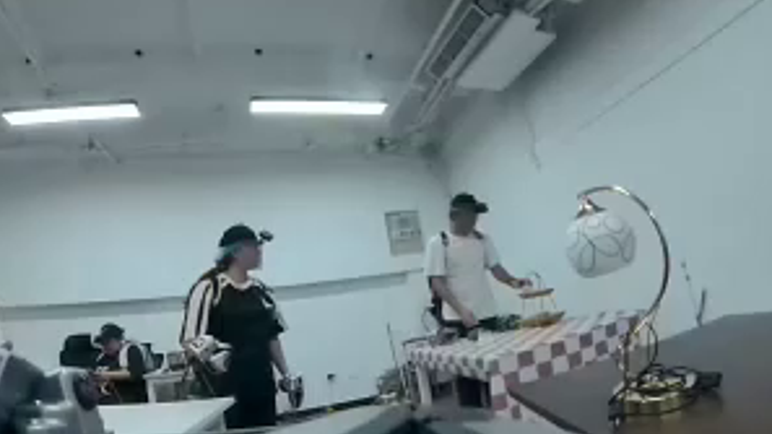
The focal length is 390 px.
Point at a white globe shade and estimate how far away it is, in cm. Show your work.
Pixel: (599, 240)
Edges: (567, 244), (635, 244)
Apparent size = 635 − 567 = 68 px
Physical size ≈ 12.1 cm
Distance = focal length × physical size / apparent size = 390 × 12.1 / 68 = 69.4 cm
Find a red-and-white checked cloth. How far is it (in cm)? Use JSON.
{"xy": [505, 362], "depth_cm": 149.4}
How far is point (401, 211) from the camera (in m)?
4.698
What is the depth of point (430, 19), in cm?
327.0
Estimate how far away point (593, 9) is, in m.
2.649
